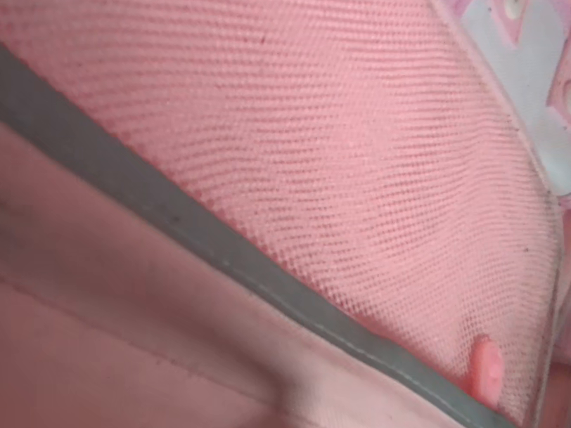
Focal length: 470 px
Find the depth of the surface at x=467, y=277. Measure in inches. about 5.9 in
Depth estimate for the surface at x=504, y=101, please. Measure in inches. about 6.3 in
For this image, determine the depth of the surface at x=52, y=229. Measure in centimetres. about 6.8 cm
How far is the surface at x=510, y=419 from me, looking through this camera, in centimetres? about 16.1 cm
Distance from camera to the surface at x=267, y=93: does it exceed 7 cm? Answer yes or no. yes
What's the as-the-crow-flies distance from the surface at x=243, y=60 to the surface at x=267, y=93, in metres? about 0.008 m
